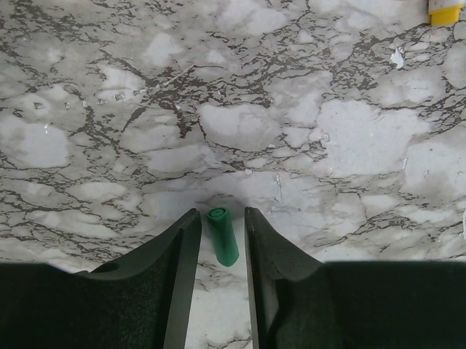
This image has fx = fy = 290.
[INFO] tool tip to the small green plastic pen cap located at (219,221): 0.5 cm
